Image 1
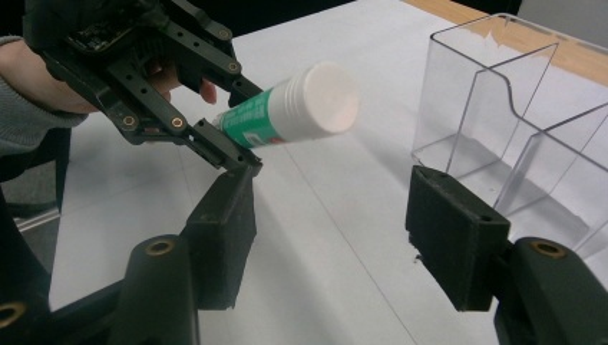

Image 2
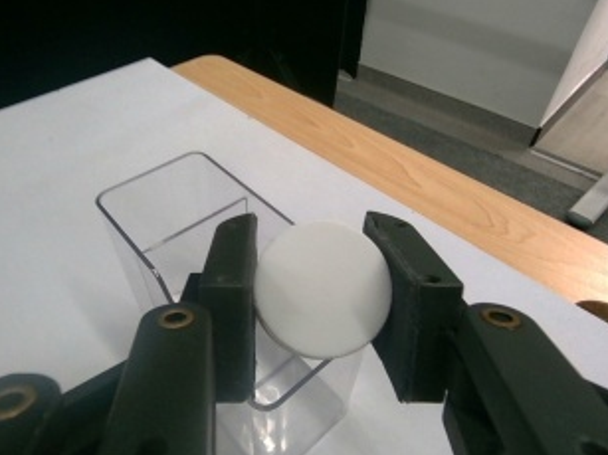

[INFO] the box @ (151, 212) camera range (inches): 8.7
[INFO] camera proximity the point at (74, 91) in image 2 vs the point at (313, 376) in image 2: point at (313, 376) in image 2
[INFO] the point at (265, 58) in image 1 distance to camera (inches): 16.3
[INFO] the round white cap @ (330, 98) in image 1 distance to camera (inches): 4.6
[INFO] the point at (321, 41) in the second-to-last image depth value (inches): 16.9
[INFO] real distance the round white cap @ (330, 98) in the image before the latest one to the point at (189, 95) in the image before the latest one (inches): 11.7
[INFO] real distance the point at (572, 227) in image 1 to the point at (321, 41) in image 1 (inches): 14.4
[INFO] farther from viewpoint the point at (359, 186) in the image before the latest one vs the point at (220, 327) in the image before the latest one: point at (359, 186) in the image before the latest one
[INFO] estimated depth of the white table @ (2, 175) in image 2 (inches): 14.2
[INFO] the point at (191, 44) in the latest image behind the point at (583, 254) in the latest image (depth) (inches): 25.4
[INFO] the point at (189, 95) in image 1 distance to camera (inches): 14.5
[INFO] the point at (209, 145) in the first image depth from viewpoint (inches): 6.3
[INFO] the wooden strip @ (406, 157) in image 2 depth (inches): 17.1
